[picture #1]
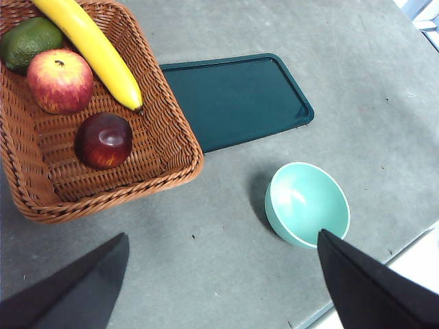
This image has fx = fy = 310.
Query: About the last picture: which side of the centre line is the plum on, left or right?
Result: left
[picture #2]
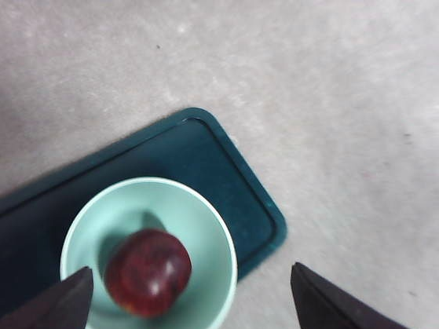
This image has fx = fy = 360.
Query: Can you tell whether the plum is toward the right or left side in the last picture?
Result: left
